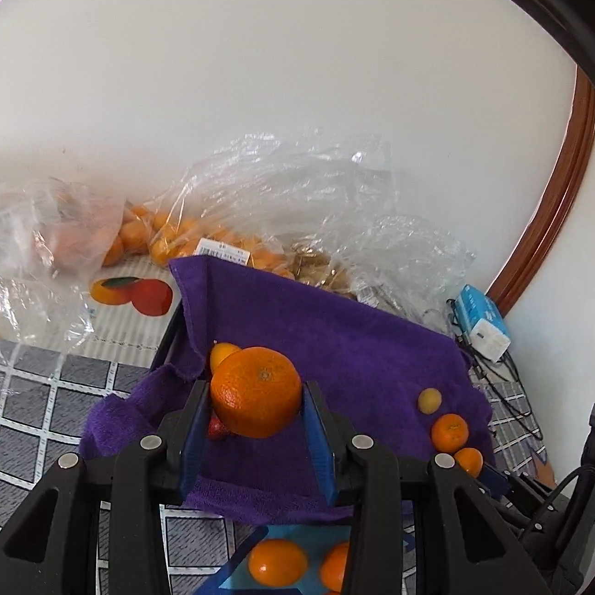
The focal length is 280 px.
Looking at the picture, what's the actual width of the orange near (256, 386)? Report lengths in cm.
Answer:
approximately 3.7 cm
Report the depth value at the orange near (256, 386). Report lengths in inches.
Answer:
approximately 4.2 in
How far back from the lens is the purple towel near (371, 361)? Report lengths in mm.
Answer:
approximately 278 mm
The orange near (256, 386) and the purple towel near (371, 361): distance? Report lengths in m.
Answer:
approximately 0.211 m
